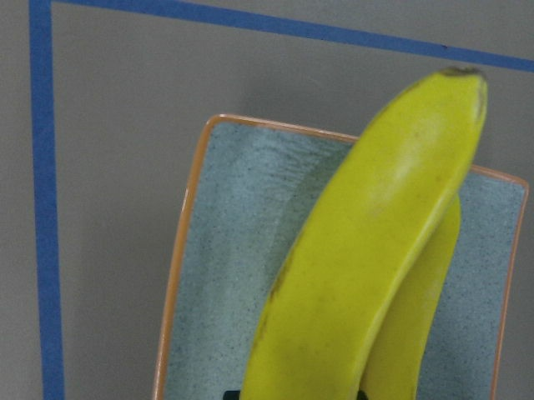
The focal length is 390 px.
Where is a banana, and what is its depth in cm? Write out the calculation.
Position in the image: (375, 216)
Edges: (311, 211), (413, 262)
Size in the image = sqrt((413 - 311)**2 + (262 - 211)**2) = 114 px
Actual size ~ 3.6 cm
Distance = focal length * actual size / size in the image = 390 * 3.6 / 114 = 12.3 cm
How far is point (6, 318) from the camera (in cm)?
19.8
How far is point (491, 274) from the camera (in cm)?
24.1
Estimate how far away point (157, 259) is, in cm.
22.4
